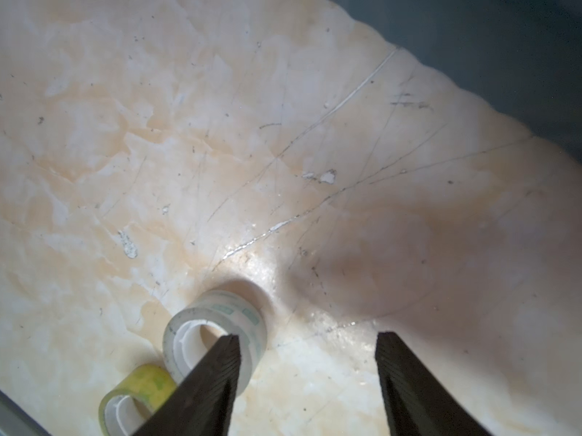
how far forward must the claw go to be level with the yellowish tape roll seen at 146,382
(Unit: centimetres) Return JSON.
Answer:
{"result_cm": 2.0}
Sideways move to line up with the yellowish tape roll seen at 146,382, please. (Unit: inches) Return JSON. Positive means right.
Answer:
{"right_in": -3.5}
